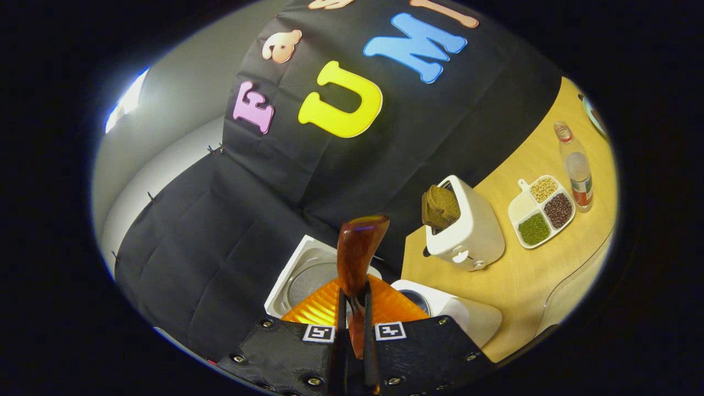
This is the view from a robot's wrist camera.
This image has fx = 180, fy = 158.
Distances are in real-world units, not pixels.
### Measure how far point (461, 190) and point (464, 259) are from each other. A rough figure will do.
17 cm or so.

### Which is nearer to the camera, would you say: point (464, 259) or point (399, 306)?
Point (399, 306) sits closer.

### How far off is point (461, 190) from whoever took this picture? A rough figure will do.
Approximately 33 cm.

### Distance from point (394, 267) to point (205, 242)? A rough figure will do.
I'd say 108 cm.

